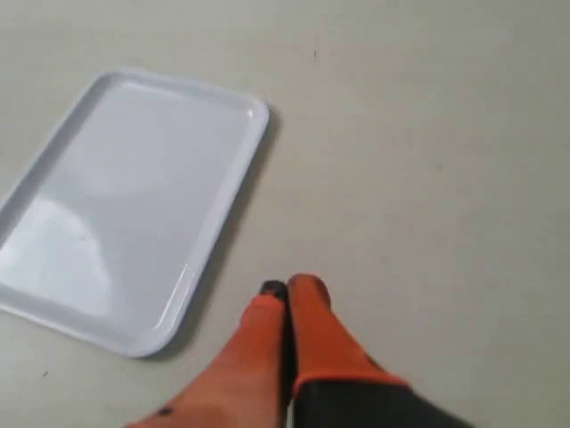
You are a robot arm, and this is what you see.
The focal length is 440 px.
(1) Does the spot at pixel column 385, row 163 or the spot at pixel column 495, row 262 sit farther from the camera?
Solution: spot at pixel column 385, row 163
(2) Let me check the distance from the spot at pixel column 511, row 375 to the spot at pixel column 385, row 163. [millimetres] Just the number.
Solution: 191
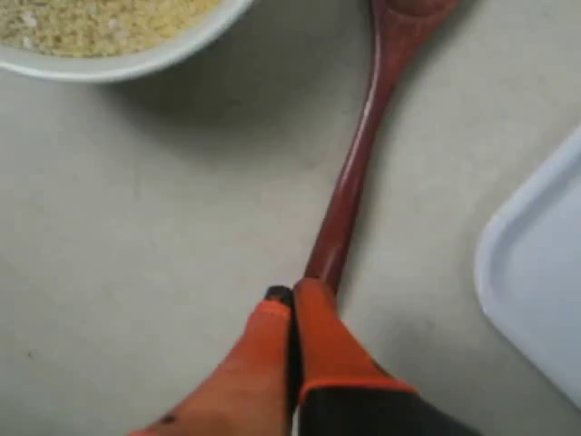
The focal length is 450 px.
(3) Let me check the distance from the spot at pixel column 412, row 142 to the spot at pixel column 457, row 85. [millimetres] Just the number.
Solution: 27
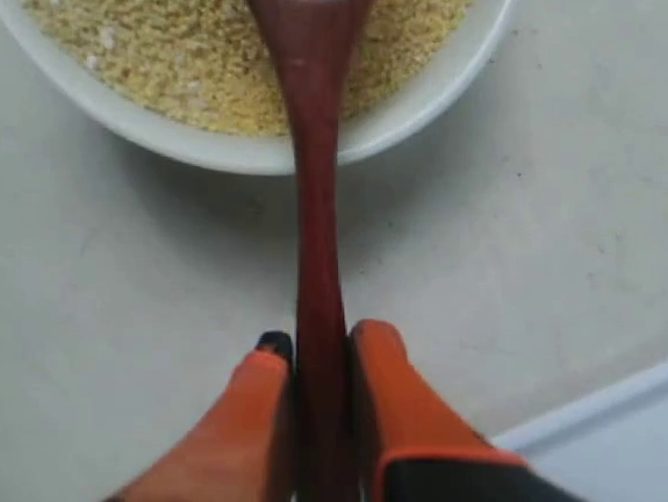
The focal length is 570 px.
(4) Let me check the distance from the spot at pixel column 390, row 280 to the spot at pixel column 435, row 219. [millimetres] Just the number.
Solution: 26
